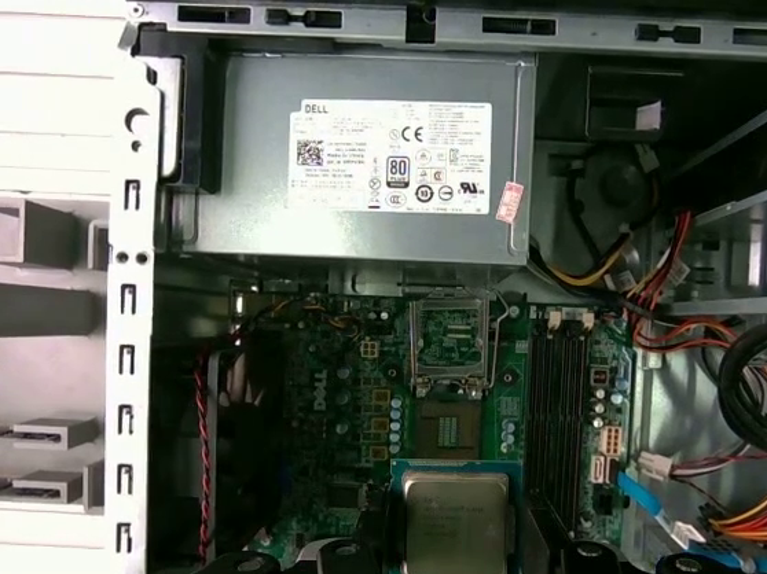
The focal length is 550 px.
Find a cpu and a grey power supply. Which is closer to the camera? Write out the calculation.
Cpu: at (454, 525), depth ≈ 15.6 cm
Grey power supply: at (370, 150), depth ≈ 20.9 cm
Comparison: 15.6 < 20.9
Answer: cpu
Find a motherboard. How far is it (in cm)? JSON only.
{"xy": [345, 411], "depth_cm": 35.5}
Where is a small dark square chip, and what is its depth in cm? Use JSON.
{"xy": [448, 434], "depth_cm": 35.4}
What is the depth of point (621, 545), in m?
0.357
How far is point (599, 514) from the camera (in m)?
0.351
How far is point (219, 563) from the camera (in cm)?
10.0
